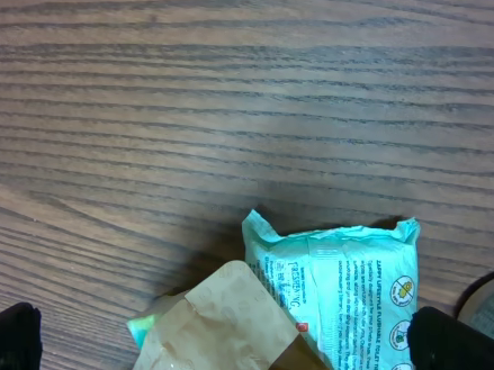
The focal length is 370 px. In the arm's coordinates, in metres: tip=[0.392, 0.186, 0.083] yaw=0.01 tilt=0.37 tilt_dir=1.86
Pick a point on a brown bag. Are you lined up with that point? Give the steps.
Brown bag: at (218, 339)
Spot straight below the gripper: (251, 266)
Gap right in the picture ≈ -0.011 m
Gap up in the picture ≈ -0.027 m
Picture right, in the arm's axes = (cos(yaw), sin(yaw)) = (cos(0.01), sin(0.01)) = (1.000, 0.010)
Picture up, in the arm's axes = (-sin(yaw), cos(yaw)) = (-0.010, 1.000)
Move = gap right * picture right + gap up * picture up = -0.011 * (1.000, 0.010) + (-0.027) * (-0.010, 1.000) = (-0.011, -0.027) m
New position = tip + move = (0.392, 0.186) + (-0.011, -0.027) = (0.381, 0.159) m
Distance to move = sqrt((-0.011)^2 + (-0.027)^2) = 0.029 m
Lined up (within 0.02 m)? 0.029 >= 0.02, so no
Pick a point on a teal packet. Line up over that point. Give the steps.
Teal packet: at (352, 283)
Spot straight below the gripper: (251, 266)
Gap right in the picture ≈ 0.041 m
Gap up in the picture ≈ -0.006 m
Picture right, in the arm's axes = (cos(yaw), sin(yaw)) = (cos(0.01), sin(0.01)) = (1.000, 0.010)
Picture up, in the arm's axes = (-sin(yaw), cos(yaw)) = (-0.010, 1.000)
Move = gap right * picture right + gap up * picture up = 0.041 * (1.000, 0.010) + (-0.006) * (-0.010, 1.000) = (0.041, -0.006) m
New position = tip + move = (0.392, 0.186) + (0.041, -0.006) = (0.433, 0.180) m
Distance to move = sqrt(0.041^2 + (-0.006)^2) = 0.041 m
Already lined up (within 0.02 m)? 0.041 >= 0.02, so no
